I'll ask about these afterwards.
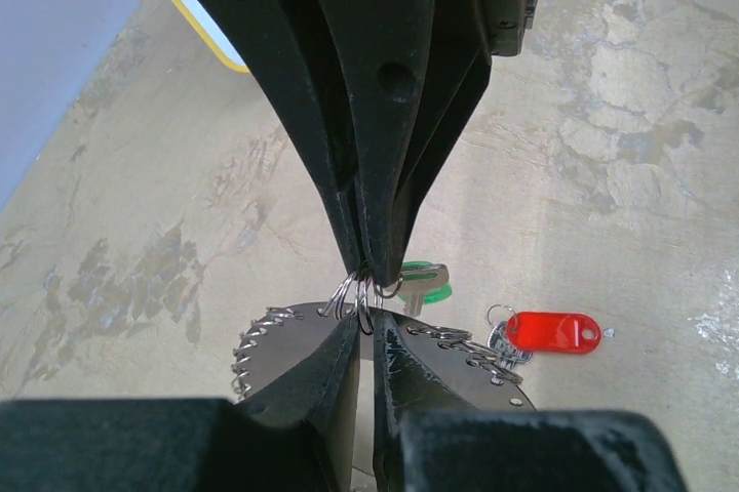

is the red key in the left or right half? right
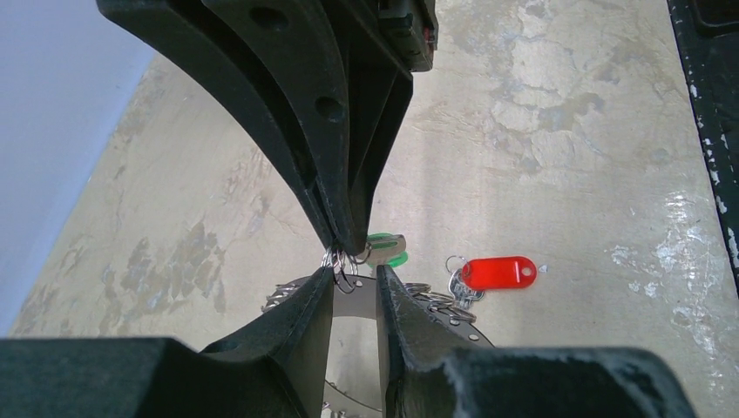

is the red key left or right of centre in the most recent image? right
